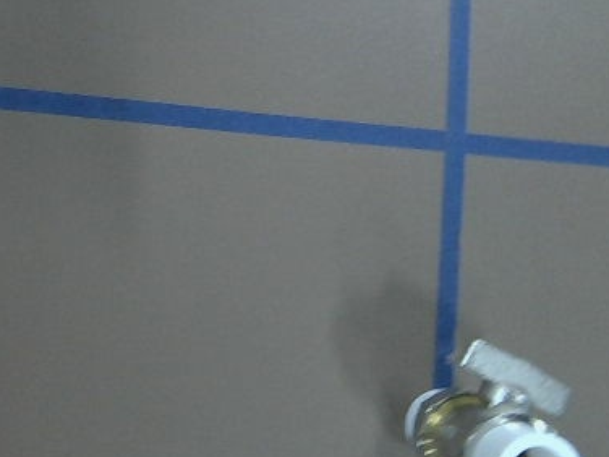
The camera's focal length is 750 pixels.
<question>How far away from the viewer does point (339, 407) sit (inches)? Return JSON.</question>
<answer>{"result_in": 13.8}</answer>
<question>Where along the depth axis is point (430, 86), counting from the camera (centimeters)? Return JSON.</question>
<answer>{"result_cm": 36.3}</answer>
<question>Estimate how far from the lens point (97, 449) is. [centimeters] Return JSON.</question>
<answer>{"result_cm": 33.3}</answer>
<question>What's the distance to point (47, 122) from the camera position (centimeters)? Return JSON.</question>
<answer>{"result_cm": 33.4}</answer>
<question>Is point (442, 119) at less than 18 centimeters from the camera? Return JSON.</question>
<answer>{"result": false}</answer>
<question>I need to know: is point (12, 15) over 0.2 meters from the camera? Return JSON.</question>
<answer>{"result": true}</answer>
